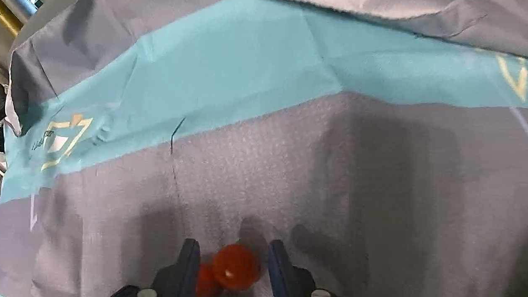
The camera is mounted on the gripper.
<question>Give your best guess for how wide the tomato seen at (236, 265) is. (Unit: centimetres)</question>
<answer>2.8</answer>
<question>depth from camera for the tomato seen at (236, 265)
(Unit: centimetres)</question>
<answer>14.1</answer>
